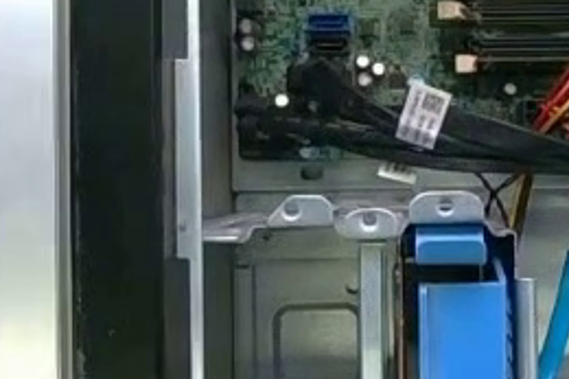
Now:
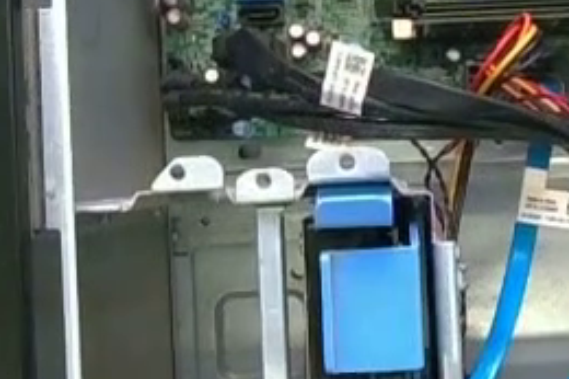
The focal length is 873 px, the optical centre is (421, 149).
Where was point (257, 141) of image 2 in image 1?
[319, 163]
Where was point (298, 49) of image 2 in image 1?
[364, 78]
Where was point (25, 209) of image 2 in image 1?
[160, 240]
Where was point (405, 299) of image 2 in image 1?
[493, 329]
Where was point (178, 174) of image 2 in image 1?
[291, 211]
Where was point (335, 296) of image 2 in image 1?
[431, 326]
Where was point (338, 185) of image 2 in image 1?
[436, 225]
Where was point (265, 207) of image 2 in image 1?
[369, 242]
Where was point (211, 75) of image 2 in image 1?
[281, 100]
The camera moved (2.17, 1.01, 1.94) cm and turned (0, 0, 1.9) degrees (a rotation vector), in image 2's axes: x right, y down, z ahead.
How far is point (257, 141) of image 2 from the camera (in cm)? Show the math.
Match in image 1: (319, 163)
Lens distortion: small
Without the rotation = (319, 163) rotated by (0, 0, -1.9) degrees = (320, 166)
Disparity in x = 320 - 257 = 63 px
Pixels from centre = 320 - 421 = -101 px
Depth = (focal length × move right - pixels from centre × move ahead) / disparity = (873 × 2.17 - (-101) × 1.94) / 63 = (1894.41 - (-195.94)) / 63 = 2090.35 / 63 = 33.2 cm
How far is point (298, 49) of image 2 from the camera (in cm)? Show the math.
Match in image 1: (364, 78)
Lens distortion: small
Without the rotation = (364, 78) rotated by (0, 0, -1.9) degrees = (362, 80)
Disparity in x = 362 - 298 = 64 px
Pixels from centre = 362 - 421 = -59 px
Depth = (focal length × move right - pixels from centre × move ahead) / disparity = (873 × 2.17 - (-59) × 1.94) / 64 = (1894.41 - (-114.46)) / 64 = 2008.87 / 64 = 31.4 cm
